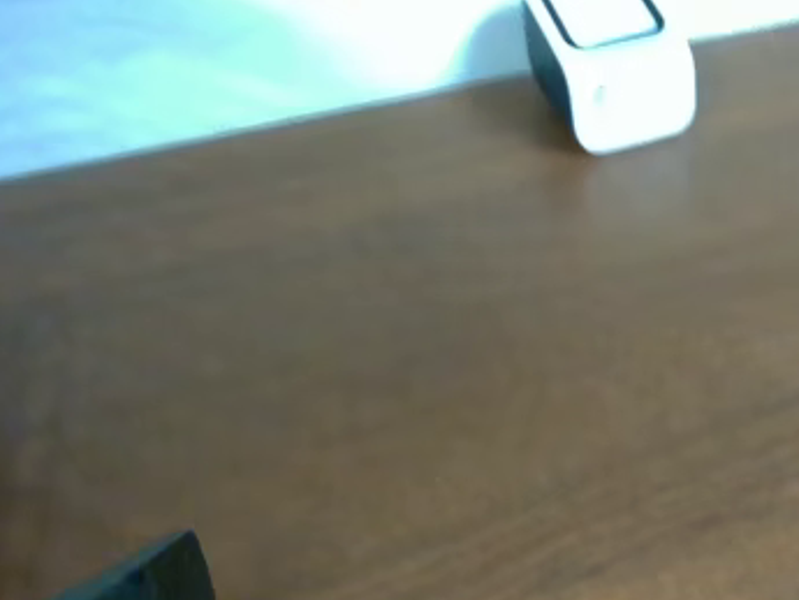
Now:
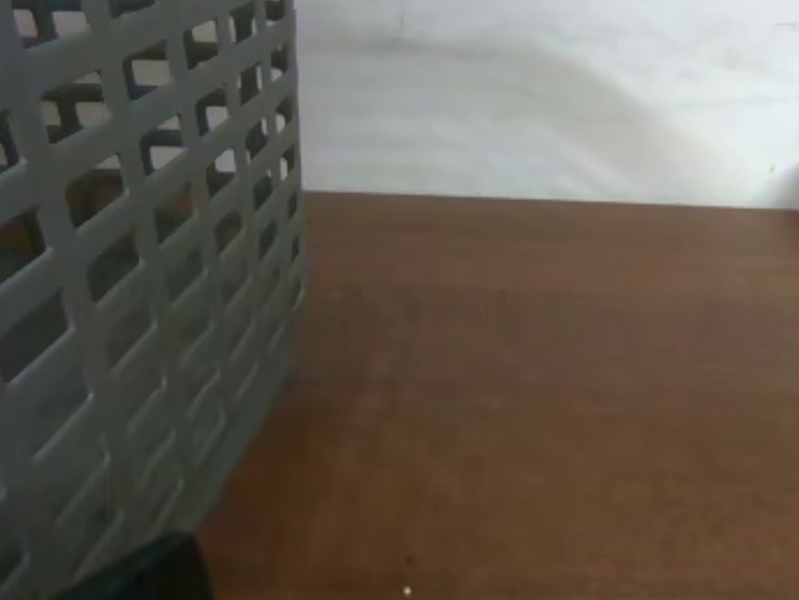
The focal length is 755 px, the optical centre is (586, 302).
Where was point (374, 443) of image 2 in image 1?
[44, 503]
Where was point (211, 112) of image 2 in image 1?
out of view
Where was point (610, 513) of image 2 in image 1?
[315, 494]
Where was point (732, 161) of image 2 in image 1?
[395, 45]
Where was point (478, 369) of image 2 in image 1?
[153, 374]
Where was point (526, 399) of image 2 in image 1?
[212, 393]
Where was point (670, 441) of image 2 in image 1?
[369, 393]
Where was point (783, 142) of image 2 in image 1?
[442, 14]
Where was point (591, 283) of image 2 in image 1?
[268, 230]
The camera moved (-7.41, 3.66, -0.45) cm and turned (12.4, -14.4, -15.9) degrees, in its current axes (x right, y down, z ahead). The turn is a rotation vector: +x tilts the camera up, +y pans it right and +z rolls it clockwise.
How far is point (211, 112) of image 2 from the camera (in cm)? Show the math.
Match in image 1: out of view, so can't triangulate
Depth ≈ 27.9 cm
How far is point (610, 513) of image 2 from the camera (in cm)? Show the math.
Match in image 1: (315, 494)
Lens distortion: small
With the camera's turn undone = (315, 494) rotated by (-12.4, 14.4, 15.9) degrees = (438, 601)
Shift in x = 438 - 610 = -172 px
Pixels from centre = 438 - 586 = -148 px
Depth = (focal length × move right - pixels from centre × move ahead) / shift = (755 × (-7.41) - (-148) × (-0.45)) / (-172) = (-5594.55 - 66.6) / (-172) = -5661.15 / (-172) = 32.9 cm
